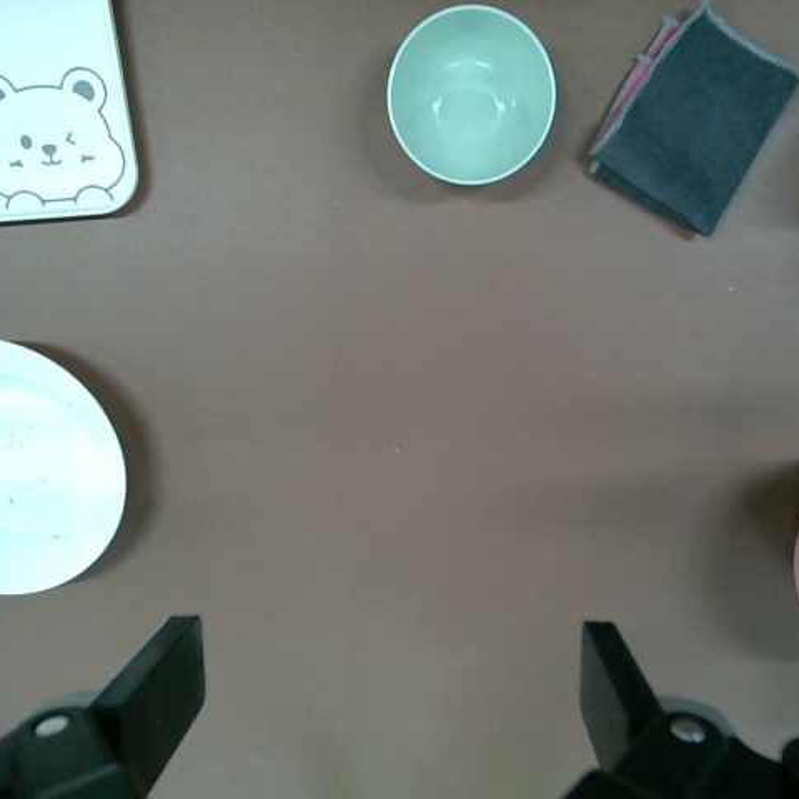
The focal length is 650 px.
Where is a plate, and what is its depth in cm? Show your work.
Pixel: (12, 450)
Edge pixels: (14, 345), (14, 593)
Span in the image = 593 - 345 = 248 px
True span ≈ 21.8 cm
Distance = focal length × true span / span in the image = 650 × 21.8 / 248 = 57.1 cm
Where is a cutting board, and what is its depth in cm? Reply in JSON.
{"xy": [15, 104], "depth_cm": 50.3}
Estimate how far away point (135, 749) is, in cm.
11.7
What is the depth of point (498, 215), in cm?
52.7
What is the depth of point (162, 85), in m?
0.504
